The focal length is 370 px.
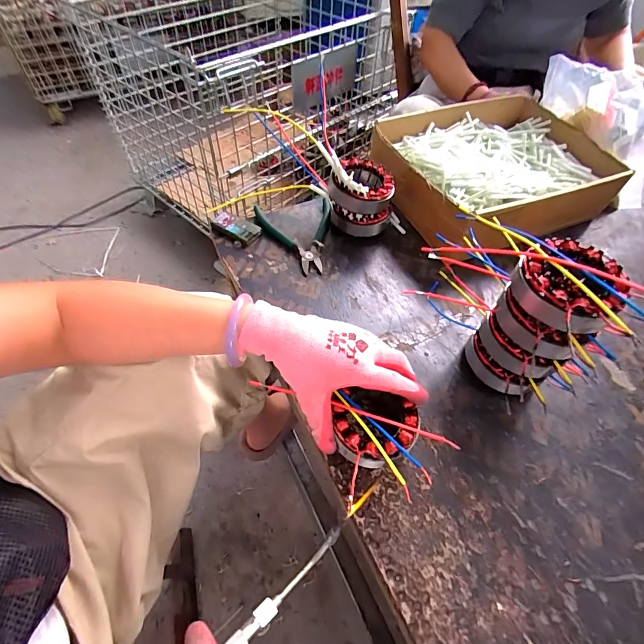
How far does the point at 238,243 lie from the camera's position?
52.1cm

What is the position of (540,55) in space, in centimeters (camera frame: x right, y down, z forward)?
(48.5, -59.2, 82.4)

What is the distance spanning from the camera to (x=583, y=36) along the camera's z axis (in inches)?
33.76

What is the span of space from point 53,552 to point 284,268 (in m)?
0.372

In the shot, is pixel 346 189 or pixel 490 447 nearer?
pixel 490 447

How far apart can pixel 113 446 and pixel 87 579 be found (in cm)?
12.1

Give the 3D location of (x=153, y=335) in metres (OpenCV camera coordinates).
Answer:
(-0.153, 0.012, 0.337)

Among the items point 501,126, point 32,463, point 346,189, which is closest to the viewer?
point 32,463

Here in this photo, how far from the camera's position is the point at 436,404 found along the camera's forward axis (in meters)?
0.405

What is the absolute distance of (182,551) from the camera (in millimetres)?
749

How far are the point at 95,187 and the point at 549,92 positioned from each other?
1.667 meters

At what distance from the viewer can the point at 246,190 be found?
1.059 meters

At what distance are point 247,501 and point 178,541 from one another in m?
0.156

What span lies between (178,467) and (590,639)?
39.9cm

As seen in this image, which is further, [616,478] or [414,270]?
[414,270]

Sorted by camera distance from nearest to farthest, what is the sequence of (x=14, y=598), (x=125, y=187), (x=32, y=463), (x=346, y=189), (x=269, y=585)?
(x=14, y=598), (x=32, y=463), (x=346, y=189), (x=269, y=585), (x=125, y=187)

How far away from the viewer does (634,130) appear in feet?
1.817

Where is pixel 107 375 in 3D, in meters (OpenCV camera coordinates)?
(-0.209, 0.052, 0.362)

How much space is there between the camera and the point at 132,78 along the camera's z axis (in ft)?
3.707

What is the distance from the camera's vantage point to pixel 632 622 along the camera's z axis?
302 millimetres

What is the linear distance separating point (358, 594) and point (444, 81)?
3.741 feet

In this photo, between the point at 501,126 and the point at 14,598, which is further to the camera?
the point at 501,126

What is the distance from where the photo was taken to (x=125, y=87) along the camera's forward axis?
1133mm
